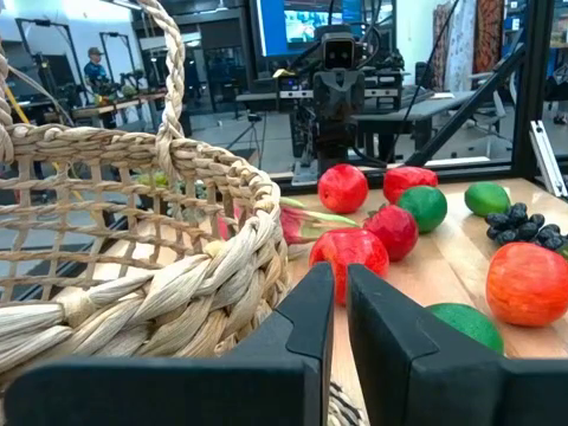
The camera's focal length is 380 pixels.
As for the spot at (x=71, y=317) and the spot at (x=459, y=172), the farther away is the spot at (x=459, y=172).
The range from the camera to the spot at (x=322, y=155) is 75.0 cm.
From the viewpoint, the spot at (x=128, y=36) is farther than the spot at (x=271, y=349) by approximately 545.5 cm.
